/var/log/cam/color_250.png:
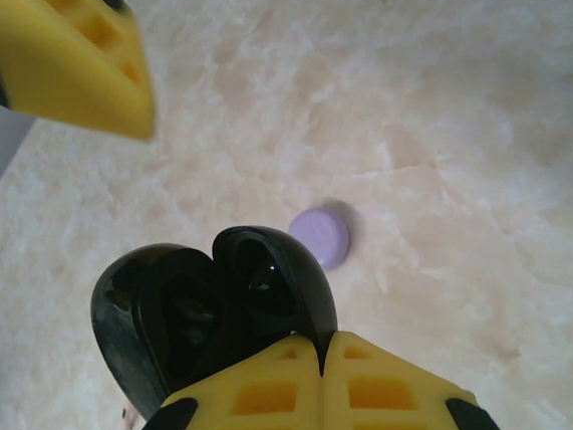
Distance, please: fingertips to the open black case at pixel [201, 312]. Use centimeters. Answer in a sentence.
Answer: The separation between the fingertips and the open black case at pixel [201, 312] measures 3.1 cm.
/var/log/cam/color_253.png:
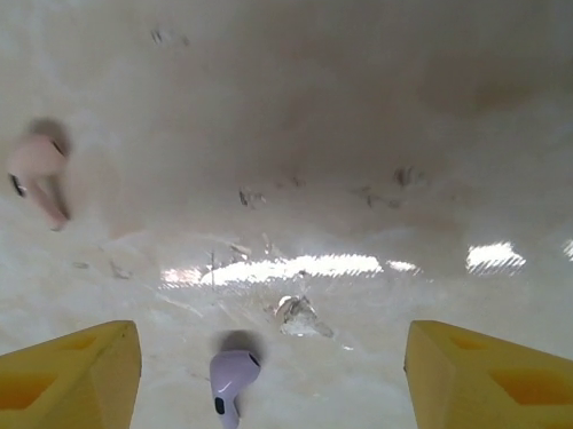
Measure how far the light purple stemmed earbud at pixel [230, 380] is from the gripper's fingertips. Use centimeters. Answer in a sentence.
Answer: Measured from the fingertips, the light purple stemmed earbud at pixel [230, 380] is 5.8 cm away.
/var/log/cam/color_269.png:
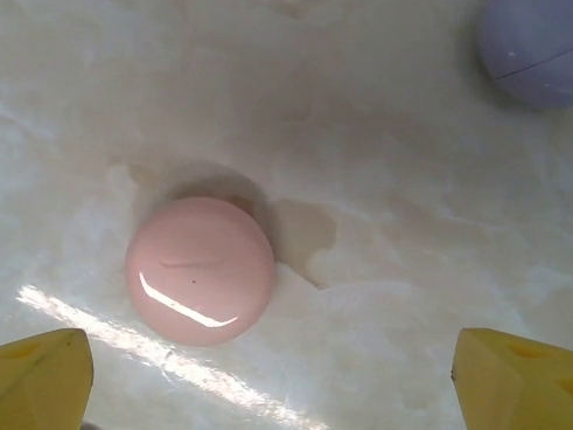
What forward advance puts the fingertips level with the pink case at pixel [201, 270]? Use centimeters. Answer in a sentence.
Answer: Depth-wise, along the approach, the pink case at pixel [201, 270] lies in front of the fingers by 5.1 cm.
